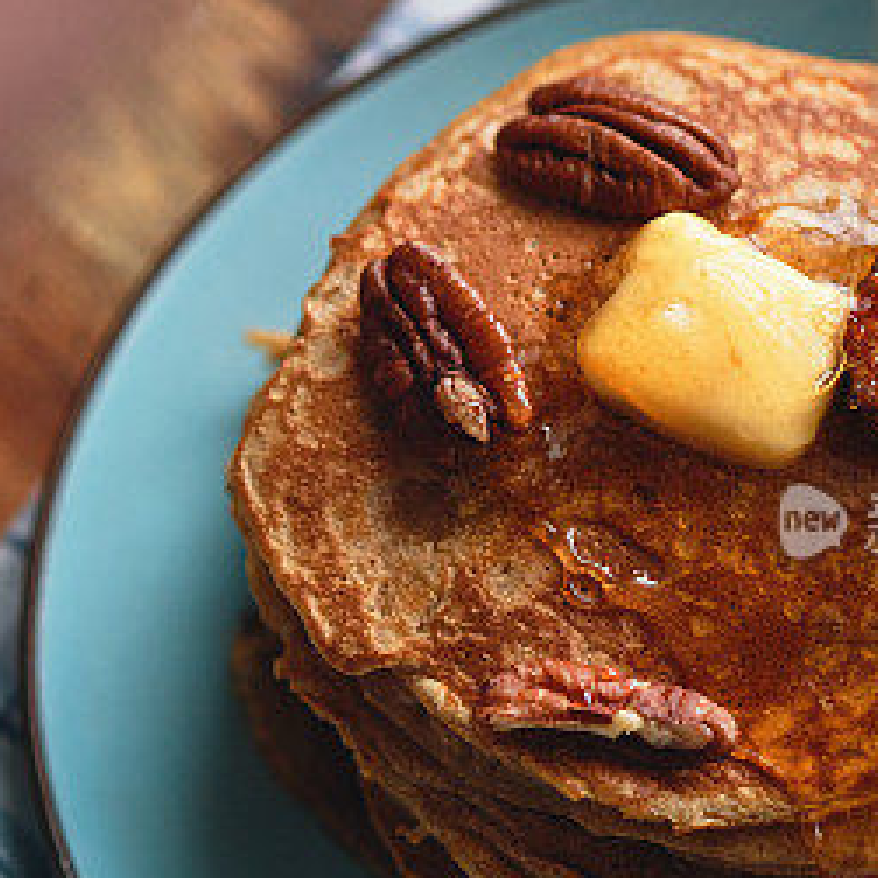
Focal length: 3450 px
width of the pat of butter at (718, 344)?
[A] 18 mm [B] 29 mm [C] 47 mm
[B]
